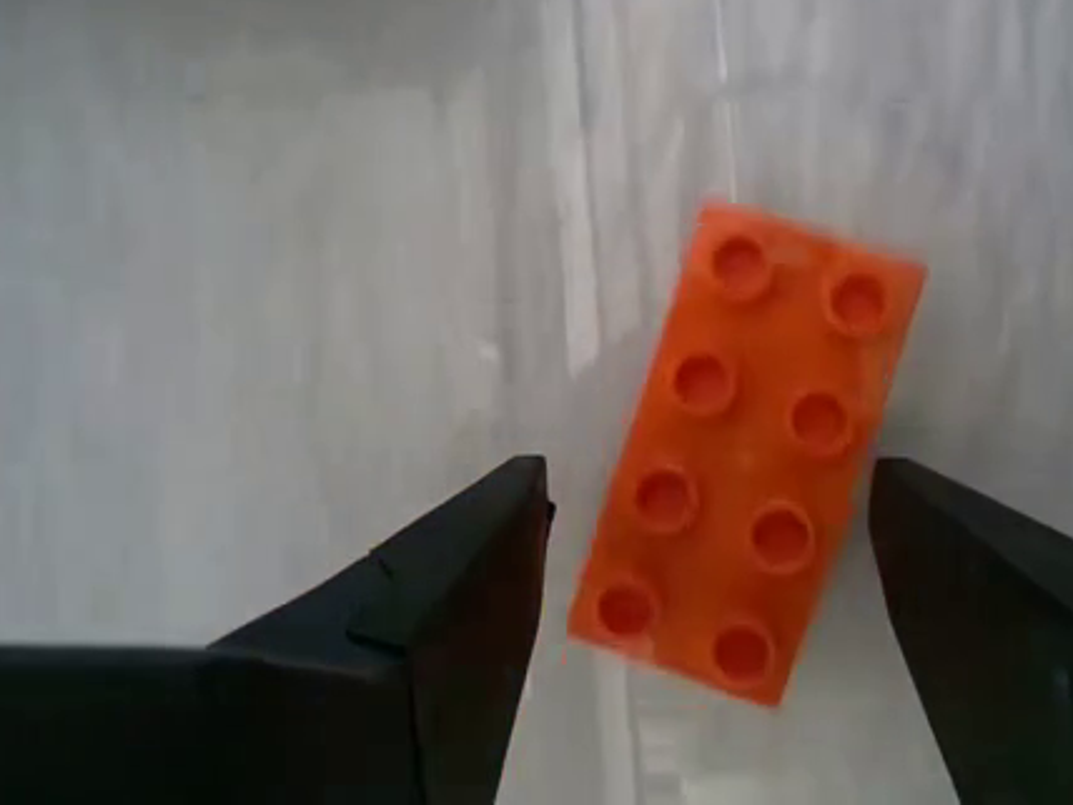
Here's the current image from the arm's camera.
The breadth of the orange block is about 0.028 m.
Measured from the camera, the orange block is 0.103 m away.
The overall length of the orange block works out to 0.058 m.
